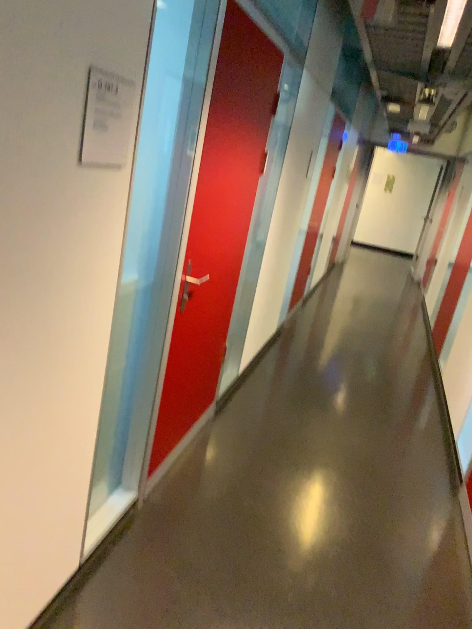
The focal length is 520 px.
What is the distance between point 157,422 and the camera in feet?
7.86

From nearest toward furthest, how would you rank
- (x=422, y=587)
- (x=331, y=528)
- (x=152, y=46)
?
(x=152, y=46) → (x=422, y=587) → (x=331, y=528)

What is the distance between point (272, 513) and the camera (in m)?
2.50

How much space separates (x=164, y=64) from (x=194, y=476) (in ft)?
6.26

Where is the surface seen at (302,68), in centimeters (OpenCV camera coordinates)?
(45, -160, 351)

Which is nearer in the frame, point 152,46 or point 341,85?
point 152,46

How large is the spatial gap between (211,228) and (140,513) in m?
1.31

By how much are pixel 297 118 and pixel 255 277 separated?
1.14 meters

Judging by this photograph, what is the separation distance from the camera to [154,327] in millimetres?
2105

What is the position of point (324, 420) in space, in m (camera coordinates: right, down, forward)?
(0.61, 0.76, 3.56)

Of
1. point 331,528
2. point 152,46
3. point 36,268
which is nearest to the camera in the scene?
point 36,268

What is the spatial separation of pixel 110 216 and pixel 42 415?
0.57m

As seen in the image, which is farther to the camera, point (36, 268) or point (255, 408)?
point (255, 408)

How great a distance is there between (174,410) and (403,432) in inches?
70.5

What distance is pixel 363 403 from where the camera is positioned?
12.9 feet

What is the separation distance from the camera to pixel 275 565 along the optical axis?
2.18 metres

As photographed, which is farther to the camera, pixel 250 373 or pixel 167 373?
pixel 250 373

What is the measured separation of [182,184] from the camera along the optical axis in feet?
6.35

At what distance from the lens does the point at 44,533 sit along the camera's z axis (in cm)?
158

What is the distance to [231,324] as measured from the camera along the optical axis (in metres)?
3.24

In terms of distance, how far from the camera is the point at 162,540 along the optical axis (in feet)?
7.20

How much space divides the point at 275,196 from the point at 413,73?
1336mm

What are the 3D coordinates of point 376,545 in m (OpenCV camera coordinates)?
(0.65, 1.10, 2.43)
